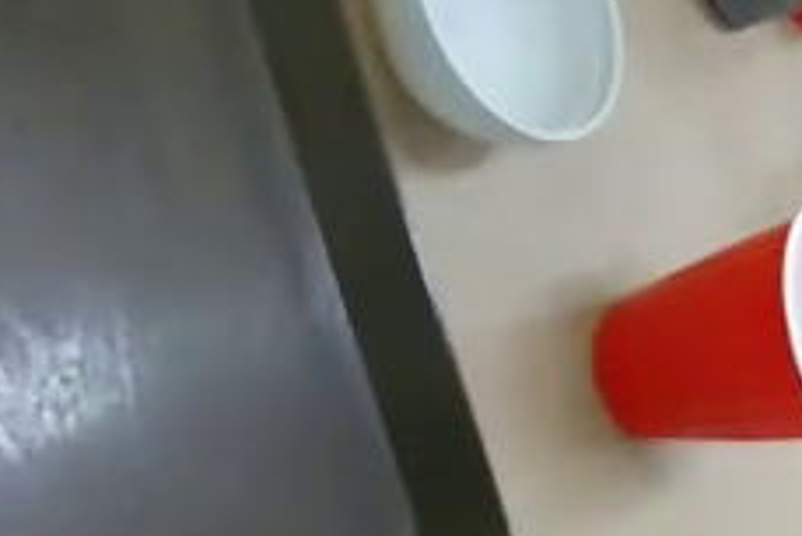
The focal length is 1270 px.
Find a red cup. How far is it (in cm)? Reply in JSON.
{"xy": [779, 341], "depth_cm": 45.9}
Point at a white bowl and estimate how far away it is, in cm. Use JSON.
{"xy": [499, 19], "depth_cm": 51.1}
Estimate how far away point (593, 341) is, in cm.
53.9
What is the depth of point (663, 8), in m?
0.645
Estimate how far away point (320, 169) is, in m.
0.438
